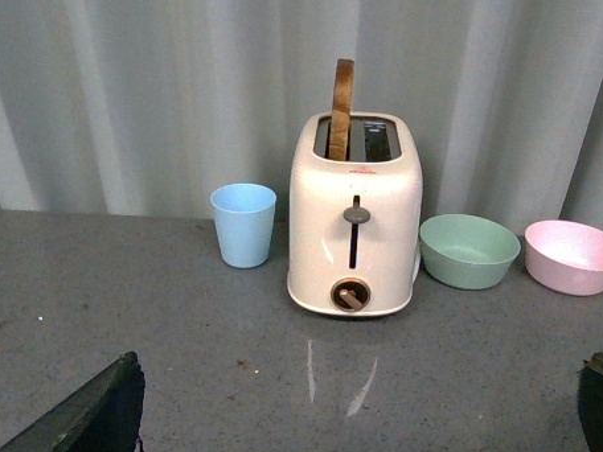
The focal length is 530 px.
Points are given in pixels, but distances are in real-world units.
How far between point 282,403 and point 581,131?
0.480 metres

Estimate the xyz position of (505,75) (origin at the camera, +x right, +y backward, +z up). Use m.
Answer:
(0.247, -0.644, 0.181)

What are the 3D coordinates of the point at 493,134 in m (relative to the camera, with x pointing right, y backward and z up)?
(0.248, -0.682, 0.118)

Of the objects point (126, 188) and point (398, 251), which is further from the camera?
point (126, 188)

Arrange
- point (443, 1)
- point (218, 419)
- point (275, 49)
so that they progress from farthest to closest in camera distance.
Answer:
point (275, 49)
point (443, 1)
point (218, 419)

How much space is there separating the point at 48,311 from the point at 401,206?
387 millimetres

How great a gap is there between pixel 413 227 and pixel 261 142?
28.6 centimetres

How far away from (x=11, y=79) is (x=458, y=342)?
62.5 cm

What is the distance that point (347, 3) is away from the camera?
2.001 ft

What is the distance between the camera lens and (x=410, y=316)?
0.567m

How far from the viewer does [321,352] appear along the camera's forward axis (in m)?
0.513

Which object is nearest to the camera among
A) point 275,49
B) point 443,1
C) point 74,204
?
point 443,1

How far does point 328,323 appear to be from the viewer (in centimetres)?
55.3

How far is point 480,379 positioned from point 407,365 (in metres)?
0.068

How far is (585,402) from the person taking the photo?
0.095 meters

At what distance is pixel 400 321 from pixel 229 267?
0.220 meters

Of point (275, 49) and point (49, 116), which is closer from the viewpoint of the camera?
point (275, 49)

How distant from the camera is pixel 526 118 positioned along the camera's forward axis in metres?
0.655

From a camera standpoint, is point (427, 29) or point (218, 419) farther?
point (427, 29)

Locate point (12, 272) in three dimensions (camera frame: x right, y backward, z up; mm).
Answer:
(-344, -628, -56)

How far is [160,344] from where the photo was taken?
51.8 centimetres

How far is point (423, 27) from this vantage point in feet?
2.096

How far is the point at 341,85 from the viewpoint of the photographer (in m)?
0.540
